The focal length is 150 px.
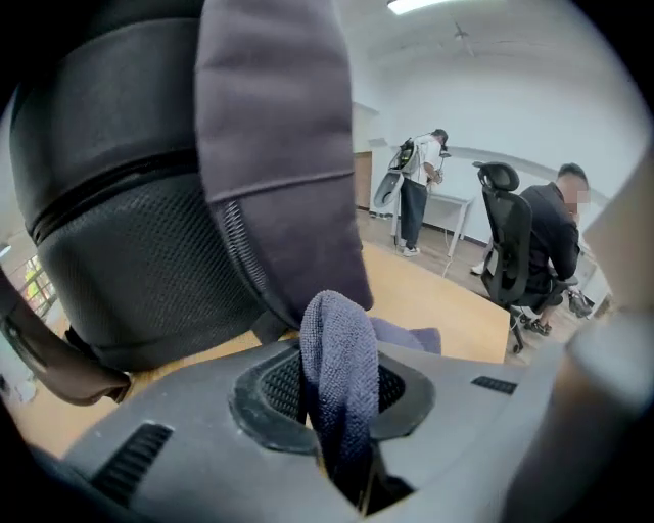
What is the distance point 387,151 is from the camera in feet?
8.50

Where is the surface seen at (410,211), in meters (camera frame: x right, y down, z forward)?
(0.952, -0.573, 1.628)

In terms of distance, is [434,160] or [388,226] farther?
[388,226]

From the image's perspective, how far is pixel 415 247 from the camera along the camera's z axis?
1863 millimetres

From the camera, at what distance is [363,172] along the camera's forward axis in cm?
334.5

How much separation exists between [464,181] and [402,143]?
4.220 feet

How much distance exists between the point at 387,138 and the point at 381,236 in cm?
198.7

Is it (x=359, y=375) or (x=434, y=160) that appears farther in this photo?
(x=434, y=160)

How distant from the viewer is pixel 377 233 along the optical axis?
246.1 centimetres

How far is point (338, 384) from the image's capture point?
0.06 meters

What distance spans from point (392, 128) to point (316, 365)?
11.684 feet

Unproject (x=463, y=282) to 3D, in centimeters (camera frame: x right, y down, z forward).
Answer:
(142.4, 22.4, 131.9)

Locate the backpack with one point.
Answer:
(142, 236)

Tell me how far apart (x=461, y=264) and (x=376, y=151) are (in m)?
2.69

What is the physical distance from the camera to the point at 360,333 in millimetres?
68

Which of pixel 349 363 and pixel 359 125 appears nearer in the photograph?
pixel 349 363

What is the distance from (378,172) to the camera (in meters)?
2.96

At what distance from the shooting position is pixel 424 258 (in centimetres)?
174.3

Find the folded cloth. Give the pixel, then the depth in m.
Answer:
[336, 351], 0.065 m
